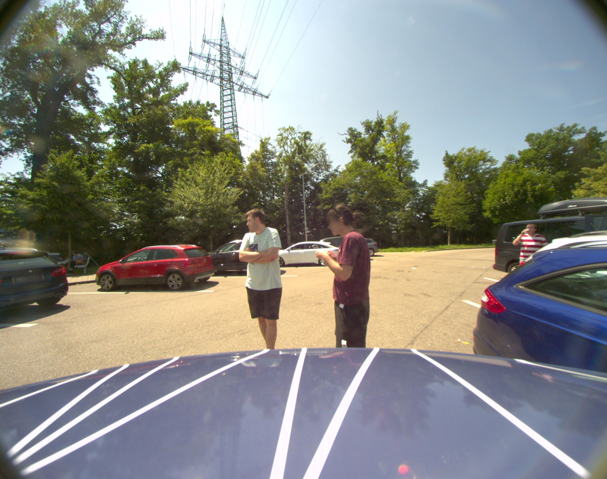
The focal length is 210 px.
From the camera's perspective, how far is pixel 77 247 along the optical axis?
56.4ft

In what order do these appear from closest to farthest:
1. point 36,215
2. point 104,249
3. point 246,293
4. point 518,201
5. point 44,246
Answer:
point 246,293 → point 36,215 → point 44,246 → point 104,249 → point 518,201

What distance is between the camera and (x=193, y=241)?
71.4 feet

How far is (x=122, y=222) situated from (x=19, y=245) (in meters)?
8.23

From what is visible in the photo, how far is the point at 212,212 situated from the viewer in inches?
639

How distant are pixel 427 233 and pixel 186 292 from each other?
36.4m

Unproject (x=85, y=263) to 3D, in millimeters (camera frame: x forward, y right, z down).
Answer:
(11137, -11454, 1111)

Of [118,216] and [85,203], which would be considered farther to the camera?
[118,216]

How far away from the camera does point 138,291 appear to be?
761cm

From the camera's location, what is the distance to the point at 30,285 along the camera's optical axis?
4.83m

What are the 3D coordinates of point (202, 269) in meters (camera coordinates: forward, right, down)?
(7.42, -3.54, 0.96)

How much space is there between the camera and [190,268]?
7028 millimetres

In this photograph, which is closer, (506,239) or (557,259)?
(557,259)

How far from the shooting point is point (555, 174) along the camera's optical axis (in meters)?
44.7

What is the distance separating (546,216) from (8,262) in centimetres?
1361

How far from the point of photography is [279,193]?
94.3 feet

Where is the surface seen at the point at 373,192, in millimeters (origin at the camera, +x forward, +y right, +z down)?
(27139, 8722, -6268)

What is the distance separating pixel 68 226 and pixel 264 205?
16118 millimetres

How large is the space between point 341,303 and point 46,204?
55.1ft

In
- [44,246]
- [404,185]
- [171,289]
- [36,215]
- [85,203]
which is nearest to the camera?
[171,289]

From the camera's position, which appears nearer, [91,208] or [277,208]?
[91,208]

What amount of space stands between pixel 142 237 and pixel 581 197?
35.2 m

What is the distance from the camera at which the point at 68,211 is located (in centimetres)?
1133
